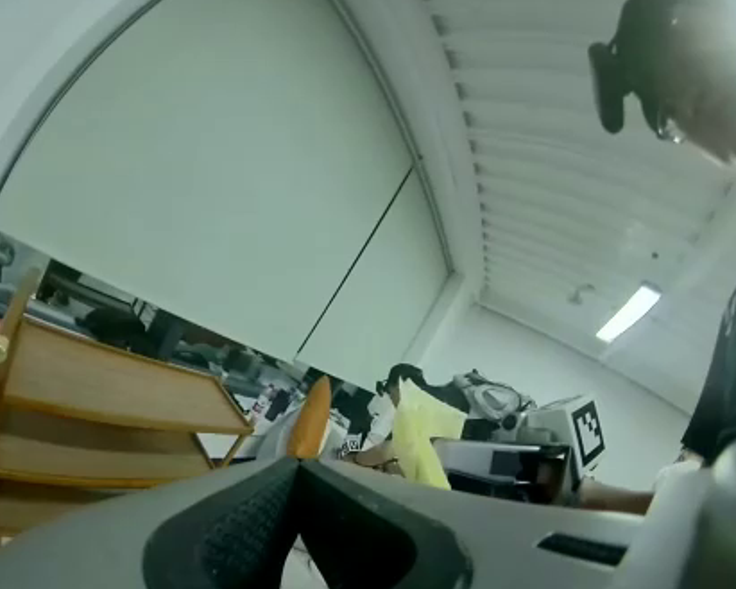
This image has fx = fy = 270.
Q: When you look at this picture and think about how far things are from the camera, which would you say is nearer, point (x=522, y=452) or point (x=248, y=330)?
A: point (x=522, y=452)
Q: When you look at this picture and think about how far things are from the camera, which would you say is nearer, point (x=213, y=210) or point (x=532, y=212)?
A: point (x=213, y=210)
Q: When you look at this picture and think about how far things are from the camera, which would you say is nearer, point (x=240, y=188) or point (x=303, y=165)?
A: point (x=240, y=188)
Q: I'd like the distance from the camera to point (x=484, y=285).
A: approximately 400 centimeters
